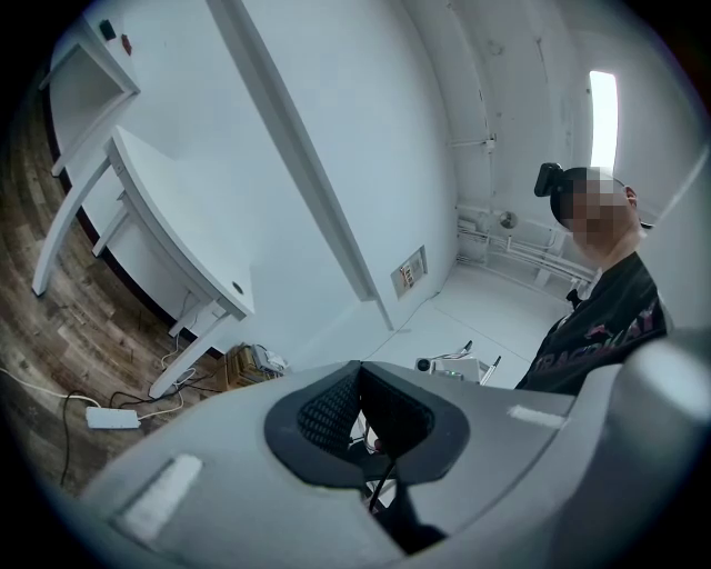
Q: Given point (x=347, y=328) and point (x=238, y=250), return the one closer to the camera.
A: Point (x=238, y=250), it seems.
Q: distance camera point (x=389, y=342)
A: 1.98 m, roughly.
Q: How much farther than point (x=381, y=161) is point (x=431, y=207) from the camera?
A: Depth difference is 0.51 m.
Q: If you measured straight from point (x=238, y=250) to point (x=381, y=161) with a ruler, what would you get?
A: Roughly 1.15 m in a straight line.
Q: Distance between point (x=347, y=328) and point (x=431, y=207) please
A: It comes to 1.52 m.
